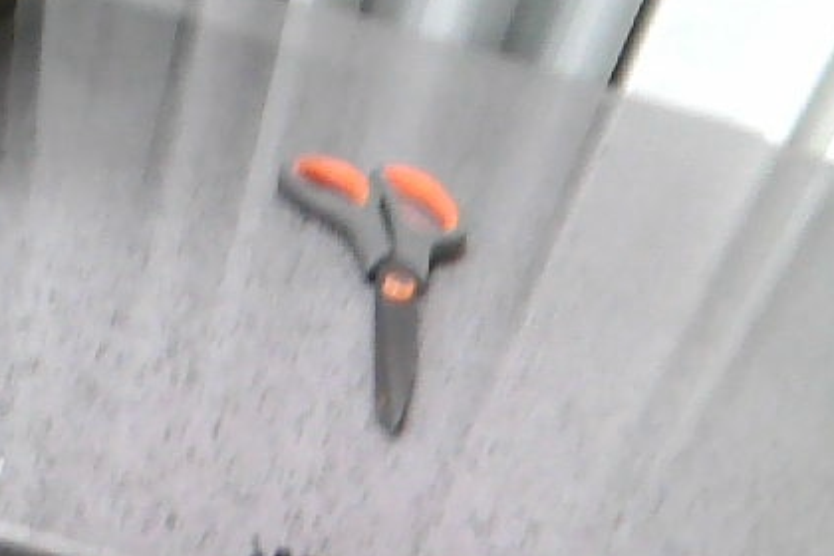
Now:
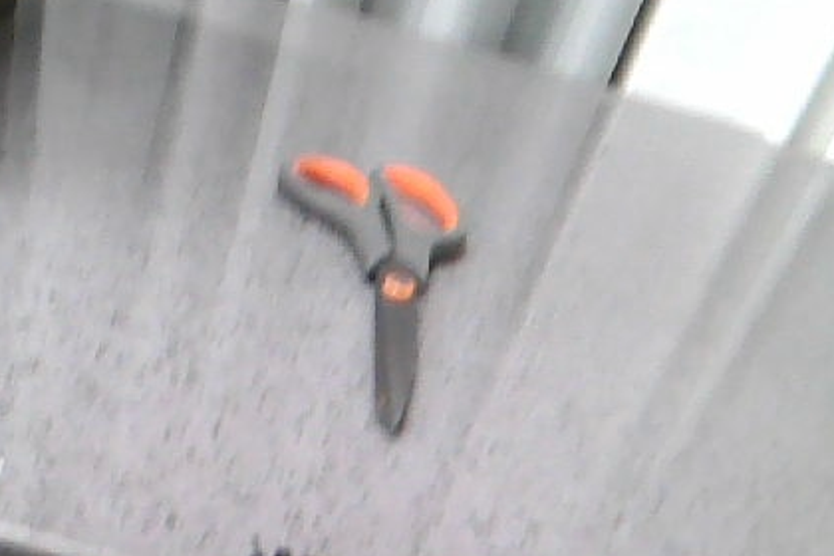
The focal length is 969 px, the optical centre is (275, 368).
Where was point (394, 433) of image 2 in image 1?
moved
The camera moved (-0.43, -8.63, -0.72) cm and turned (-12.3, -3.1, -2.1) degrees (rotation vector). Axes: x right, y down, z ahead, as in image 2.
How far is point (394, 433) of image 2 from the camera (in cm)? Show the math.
Same point in image 1: it moved, so can't triangulate
Estimated depth ≈ 26.2 cm
